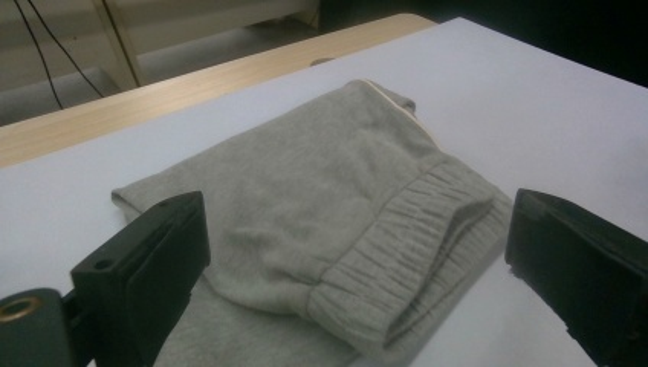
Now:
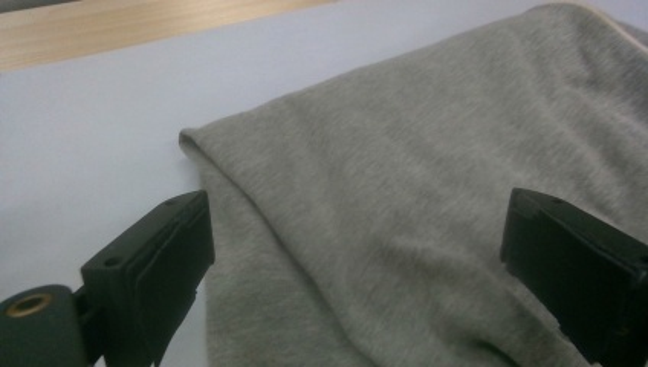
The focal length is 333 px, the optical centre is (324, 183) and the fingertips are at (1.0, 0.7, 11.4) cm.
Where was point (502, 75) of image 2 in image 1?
[320, 128]
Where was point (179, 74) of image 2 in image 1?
[113, 156]
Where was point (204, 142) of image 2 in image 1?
[125, 195]
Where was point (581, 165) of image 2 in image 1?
[357, 174]
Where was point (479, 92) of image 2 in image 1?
[306, 140]
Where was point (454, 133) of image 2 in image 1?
[286, 167]
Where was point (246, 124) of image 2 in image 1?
[154, 181]
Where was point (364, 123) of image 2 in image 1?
[229, 169]
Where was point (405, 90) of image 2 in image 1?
[259, 146]
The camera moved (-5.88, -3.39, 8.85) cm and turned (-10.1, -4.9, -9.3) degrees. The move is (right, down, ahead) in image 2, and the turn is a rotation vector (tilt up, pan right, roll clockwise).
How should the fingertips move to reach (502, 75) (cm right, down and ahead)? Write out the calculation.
Same point in image 1: (320, 128)
Lens distortion: small
Corrected for the turn = (320, 128) rotated by (10.1, 4.9, 9.3) degrees = (363, 68)
Shift in x = 363 - 502 = -139 px
Pixels from centre = 363 - 324 = 39 px
Depth = (focal length * move right - pixels from centre * move ahead) / shift = (333 * (-5.88) - 39 * 8.85) / (-139) = (-1958.04 - 345.15) / (-139) = -2303.19 / (-139) = 16.6 cm
Right of the camera = (x - centre x) * depth / focal length = (502 - 324) * 16.6 / 333 = 8.9 cm
Down from the camera = (y - centre y) * depth / focal length = (75 - 183) * 16.6 / 333 = -5.4 cm
Offset = (right, down, depth) - fingertips = (8.9, -5.4, 16.6) - (1.0, 0.7, 11.4) = (7.9, -6.1, 5.2) cm
Between the fingers? no
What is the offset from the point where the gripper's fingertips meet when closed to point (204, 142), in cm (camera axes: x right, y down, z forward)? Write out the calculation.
Same point in image 1: (125, 195)
Lens distortion: small
Corrected for the turn = (125, 195) rotated by (10.1, 4.9, 9.3) degrees = (164, 108)
Shift in x = 164 - 204 = -40 px
Pixels from centre = 164 - 324 = -160 px
Depth = (focal length * move right - pixels from centre * move ahead) / shift = (333 * (-5.88) - (-160) * 8.85) / (-40) = (-1958.04 - (-1416)) / (-40) = -542.04 / (-40) = 13.6 cm
Right of the camera = (x - centre x) * depth / focal length = (204 - 324) * 13.6 / 333 = -4.9 cm
Down from the camera = (y - centre y) * depth / focal length = (142 - 183) * 13.6 / 333 = -1.7 cm
Offset = (right, down, depth) - fingertips = (-4.9, -1.7, 13.6) - (1.0, 0.7, 11.4) = (-5.9, -2.4, 2.2) cm
Between the fingers? no
